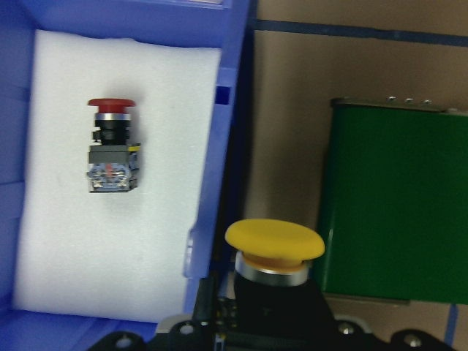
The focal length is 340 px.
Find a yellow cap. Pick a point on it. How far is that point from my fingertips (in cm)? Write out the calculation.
Where the fingertips would meet: at (262, 298), depth: about 16.0 cm
Yellow cap: at (276, 243), depth: about 14.2 cm
Ahead = object depth - fingertip depth = 14.2 - 16.0 = -1.8 cm
Right of the fingertips: about 0.5 cm
Down from the fingertips: about -3.0 cm
Total distance = sqrt(ahead^2 + right^2 + down^2) = sqrt((-1.8)^2 + 0.5^2 + (-3.0)^2) = 3.5 cm
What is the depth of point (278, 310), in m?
0.133
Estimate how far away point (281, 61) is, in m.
0.331
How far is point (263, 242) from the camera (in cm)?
14.3
